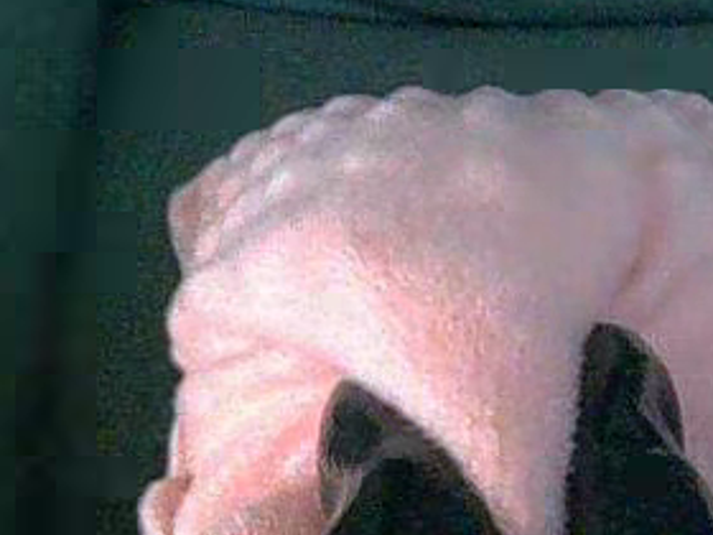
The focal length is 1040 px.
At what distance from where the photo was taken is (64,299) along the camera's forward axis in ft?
1.088

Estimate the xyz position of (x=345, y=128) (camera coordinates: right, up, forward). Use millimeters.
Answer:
(-1, 18, 137)

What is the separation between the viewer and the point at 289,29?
44.5cm

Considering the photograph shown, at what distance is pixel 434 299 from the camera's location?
0.289 ft

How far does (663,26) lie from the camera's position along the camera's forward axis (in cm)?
45.7

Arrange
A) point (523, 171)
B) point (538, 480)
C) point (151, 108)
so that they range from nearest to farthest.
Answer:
point (538, 480) → point (523, 171) → point (151, 108)

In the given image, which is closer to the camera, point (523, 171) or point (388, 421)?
point (388, 421)

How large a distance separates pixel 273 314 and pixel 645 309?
1.65 inches

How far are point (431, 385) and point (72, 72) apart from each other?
29.3 centimetres

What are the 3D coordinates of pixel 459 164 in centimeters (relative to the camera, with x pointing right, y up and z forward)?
(1.2, 1.1, 11.7)

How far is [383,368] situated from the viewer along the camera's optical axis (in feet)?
0.283

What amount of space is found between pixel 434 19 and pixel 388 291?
378mm

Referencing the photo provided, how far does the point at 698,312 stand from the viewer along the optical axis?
0.117 meters

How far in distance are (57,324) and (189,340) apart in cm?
20.4

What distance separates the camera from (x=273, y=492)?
98 millimetres

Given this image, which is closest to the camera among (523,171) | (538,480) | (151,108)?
(538,480)

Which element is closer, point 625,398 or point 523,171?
point 625,398

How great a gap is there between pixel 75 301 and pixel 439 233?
0.256m

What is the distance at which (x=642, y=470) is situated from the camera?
0.070 m

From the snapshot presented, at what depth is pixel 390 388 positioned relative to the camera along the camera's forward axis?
84mm

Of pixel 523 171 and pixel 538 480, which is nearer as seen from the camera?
pixel 538 480

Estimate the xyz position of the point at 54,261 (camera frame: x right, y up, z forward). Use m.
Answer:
(-0.090, 0.001, 0.319)
